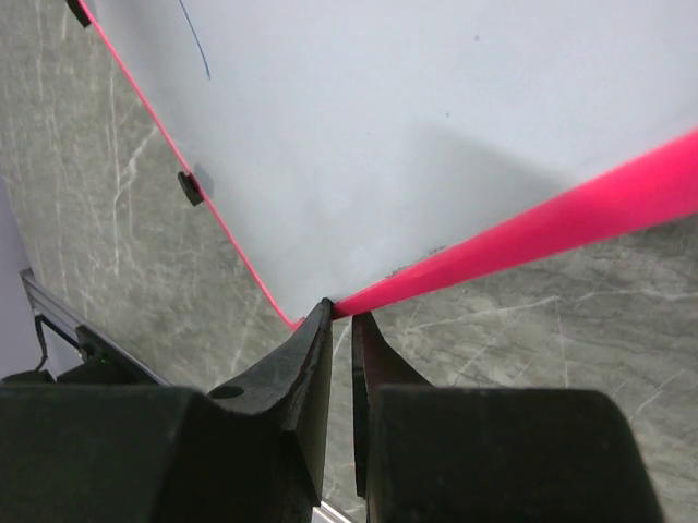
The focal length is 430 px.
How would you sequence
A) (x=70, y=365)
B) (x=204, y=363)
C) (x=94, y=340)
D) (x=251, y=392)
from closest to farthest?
(x=251, y=392) < (x=204, y=363) < (x=94, y=340) < (x=70, y=365)

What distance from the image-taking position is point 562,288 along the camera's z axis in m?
0.196

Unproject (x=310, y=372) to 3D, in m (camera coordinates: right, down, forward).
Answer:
(-0.009, 0.023, 0.086)

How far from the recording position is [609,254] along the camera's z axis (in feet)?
0.589

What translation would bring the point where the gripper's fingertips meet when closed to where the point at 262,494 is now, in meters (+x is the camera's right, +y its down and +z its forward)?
(-0.006, 0.010, -0.097)

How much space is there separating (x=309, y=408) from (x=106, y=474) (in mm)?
38

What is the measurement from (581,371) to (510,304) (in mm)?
45

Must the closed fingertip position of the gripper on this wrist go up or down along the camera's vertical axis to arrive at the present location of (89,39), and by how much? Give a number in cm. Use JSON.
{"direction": "up", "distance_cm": 20.4}

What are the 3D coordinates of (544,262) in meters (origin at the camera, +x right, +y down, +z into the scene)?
(0.086, 0.001, 0.197)

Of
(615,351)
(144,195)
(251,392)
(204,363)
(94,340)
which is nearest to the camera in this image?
(251,392)

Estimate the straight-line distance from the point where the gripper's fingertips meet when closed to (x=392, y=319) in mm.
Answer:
119

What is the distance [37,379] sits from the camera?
514 millimetres

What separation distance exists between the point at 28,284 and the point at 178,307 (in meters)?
0.482

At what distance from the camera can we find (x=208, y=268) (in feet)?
1.211

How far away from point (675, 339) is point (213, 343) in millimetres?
362

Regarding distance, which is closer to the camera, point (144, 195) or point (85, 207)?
point (144, 195)

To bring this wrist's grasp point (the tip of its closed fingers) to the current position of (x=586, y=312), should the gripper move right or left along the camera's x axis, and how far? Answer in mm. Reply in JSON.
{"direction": "right", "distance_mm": 109}

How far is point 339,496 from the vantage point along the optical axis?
70mm

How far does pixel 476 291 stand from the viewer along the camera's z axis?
0.223 m

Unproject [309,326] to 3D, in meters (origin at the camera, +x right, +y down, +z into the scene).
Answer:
(-0.013, 0.018, 0.117)

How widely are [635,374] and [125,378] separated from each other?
1.900 ft

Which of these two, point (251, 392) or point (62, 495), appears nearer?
point (62, 495)

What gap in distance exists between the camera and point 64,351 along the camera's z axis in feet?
2.399

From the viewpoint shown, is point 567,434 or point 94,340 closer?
point 567,434

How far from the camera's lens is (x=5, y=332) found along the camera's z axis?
0.733 m

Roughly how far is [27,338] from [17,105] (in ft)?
1.521

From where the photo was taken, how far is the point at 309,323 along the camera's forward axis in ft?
0.394
